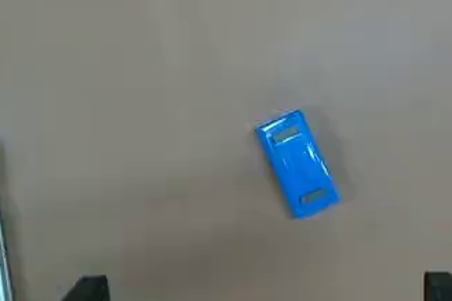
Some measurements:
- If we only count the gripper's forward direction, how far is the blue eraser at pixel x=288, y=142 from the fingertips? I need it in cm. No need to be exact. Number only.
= 41
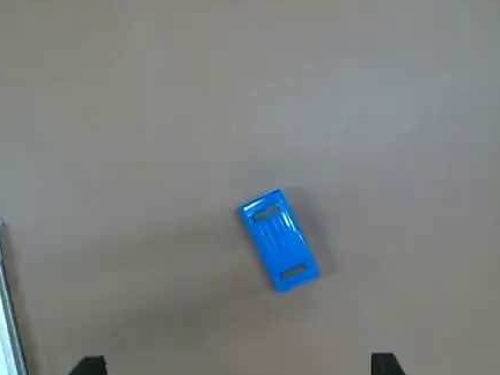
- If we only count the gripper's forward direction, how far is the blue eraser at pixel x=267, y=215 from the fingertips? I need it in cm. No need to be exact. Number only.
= 34
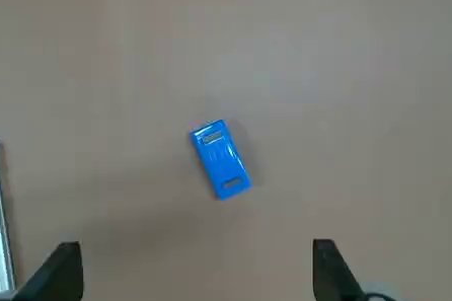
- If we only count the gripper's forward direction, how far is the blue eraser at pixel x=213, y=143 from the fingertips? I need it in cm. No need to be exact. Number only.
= 41
